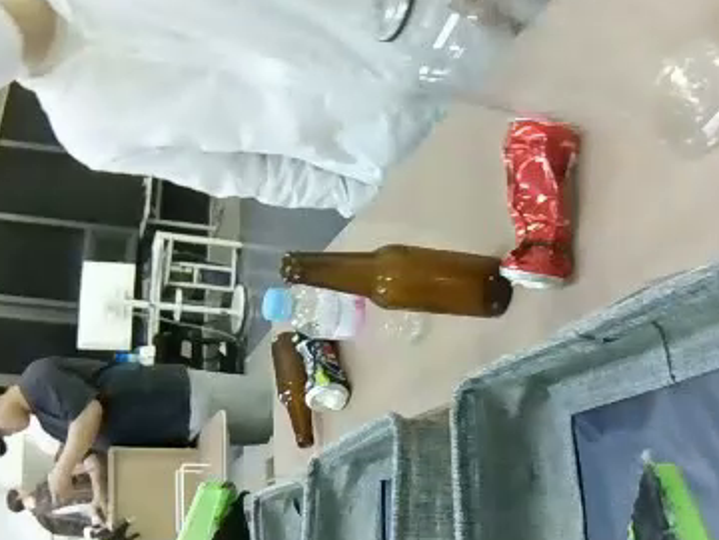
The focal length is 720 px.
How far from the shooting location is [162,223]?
5.857 m

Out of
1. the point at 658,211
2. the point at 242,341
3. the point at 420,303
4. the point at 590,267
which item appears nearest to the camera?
the point at 658,211

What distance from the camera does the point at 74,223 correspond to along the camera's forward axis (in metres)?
5.956

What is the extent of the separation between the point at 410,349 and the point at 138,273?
5279 millimetres

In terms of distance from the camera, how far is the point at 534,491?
50.2cm

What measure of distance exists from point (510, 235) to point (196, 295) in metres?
5.319

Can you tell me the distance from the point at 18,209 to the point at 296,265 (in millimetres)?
6011

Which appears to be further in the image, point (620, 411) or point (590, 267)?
point (590, 267)

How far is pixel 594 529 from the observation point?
456 mm

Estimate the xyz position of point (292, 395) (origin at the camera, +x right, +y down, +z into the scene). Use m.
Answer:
(-0.099, 0.181, 1.044)

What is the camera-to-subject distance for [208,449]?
256.3 centimetres

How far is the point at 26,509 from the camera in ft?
15.492

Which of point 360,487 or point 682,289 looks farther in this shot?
point 360,487

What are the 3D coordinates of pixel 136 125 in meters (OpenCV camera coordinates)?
(-0.332, -0.215, 1.033)

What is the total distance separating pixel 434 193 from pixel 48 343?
219.97 inches

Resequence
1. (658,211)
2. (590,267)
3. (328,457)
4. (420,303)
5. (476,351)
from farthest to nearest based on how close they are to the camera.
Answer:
(328,457)
(476,351)
(420,303)
(590,267)
(658,211)

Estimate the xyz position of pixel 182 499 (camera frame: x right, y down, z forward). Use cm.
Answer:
(-65.6, 82.7, 251.9)

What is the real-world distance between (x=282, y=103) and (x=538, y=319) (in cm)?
62.2

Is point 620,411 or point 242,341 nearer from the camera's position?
point 620,411

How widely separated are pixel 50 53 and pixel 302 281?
657mm

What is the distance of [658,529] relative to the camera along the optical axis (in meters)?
0.116

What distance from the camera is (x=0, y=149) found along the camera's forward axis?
581.4 centimetres

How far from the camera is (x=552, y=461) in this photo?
50.2 cm
